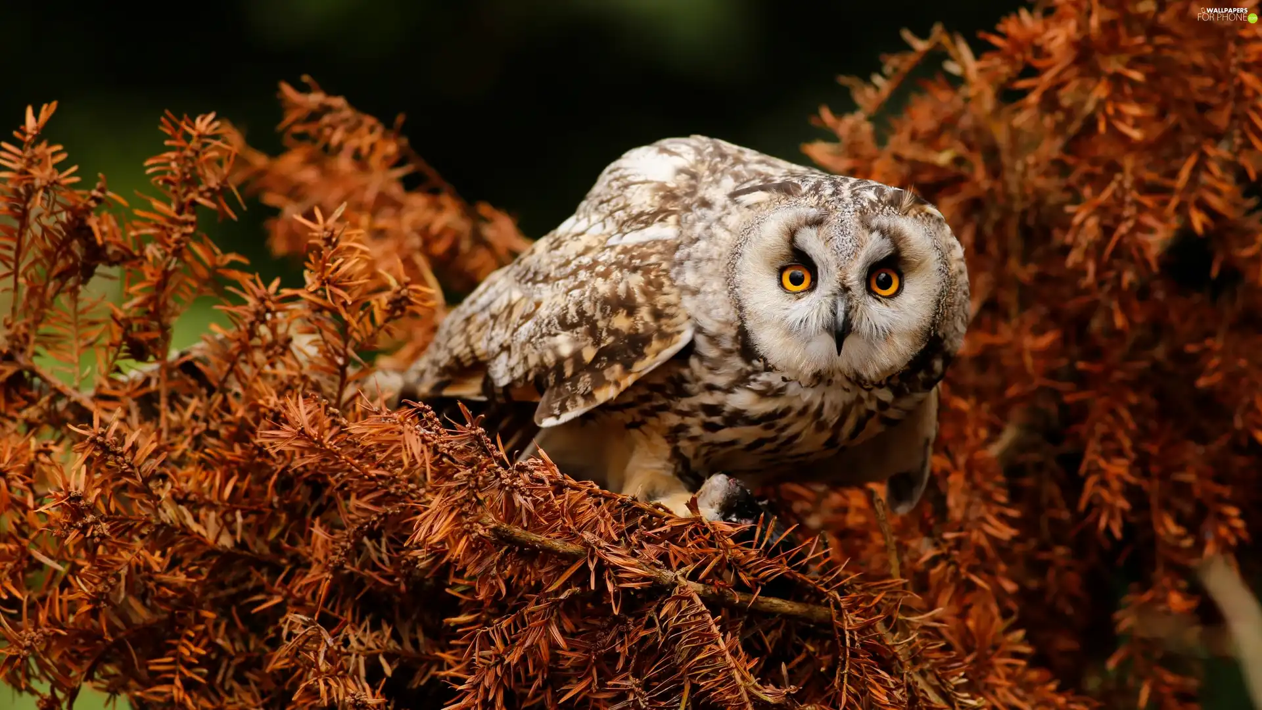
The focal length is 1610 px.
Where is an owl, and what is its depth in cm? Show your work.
Pixel: (720, 332)
Endpoints: (407, 373), (967, 317)
Apparent span = √((967 − 407)² + (373 − 317)²) = 563 px
True span ≈ 23.0 cm
Depth = focal length × true span ÷ apparent span = 1610 × 23.0 ÷ 563 = 65.8 cm
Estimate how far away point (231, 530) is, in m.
0.624
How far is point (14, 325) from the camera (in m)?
0.644
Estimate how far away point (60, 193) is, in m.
0.636
